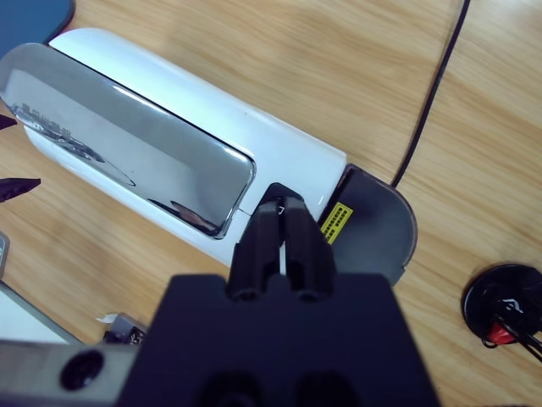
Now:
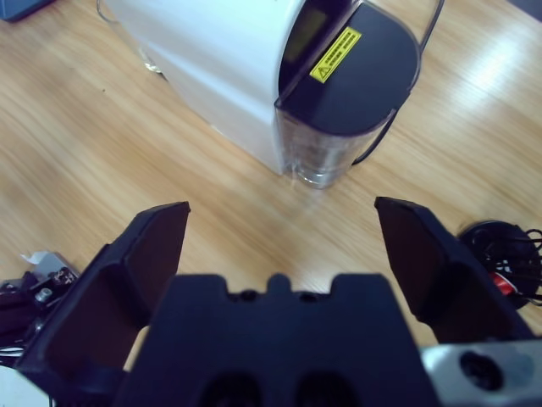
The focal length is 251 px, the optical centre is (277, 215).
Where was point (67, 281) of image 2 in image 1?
[139, 340]
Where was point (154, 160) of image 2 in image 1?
hidden
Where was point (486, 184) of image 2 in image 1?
[506, 226]
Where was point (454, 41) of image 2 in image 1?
[480, 53]
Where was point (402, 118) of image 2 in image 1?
[416, 162]
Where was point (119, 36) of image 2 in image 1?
hidden
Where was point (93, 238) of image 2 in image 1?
[148, 300]
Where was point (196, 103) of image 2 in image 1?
hidden
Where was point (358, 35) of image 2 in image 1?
[350, 210]
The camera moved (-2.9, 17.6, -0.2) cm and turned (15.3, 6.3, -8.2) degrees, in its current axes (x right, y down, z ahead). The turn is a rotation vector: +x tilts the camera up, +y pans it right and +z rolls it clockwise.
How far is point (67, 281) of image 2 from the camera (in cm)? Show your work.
Match in image 1: (139, 340)
Lens distortion: small
Without the rotation = (139, 340) rotated by (-15.3, -6.3, 8.2) degrees = (40, 424)
Disparity in y = 424 - 281 = 143 px
Pixels from centre = 424 - 215 = 209 px
Depth = (focal length * move down - pixels from centre * move ahead) / disparity = (251 * 17.6 - 209 * (-0.2)) / 143 = (4417.6 - (-41.8)) / 143 = 4459.4 / 143 = 31.2 cm
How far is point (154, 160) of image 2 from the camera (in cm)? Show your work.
Match in image 1: hidden, so can't triangulate
Depth by eye: about 35.4 cm
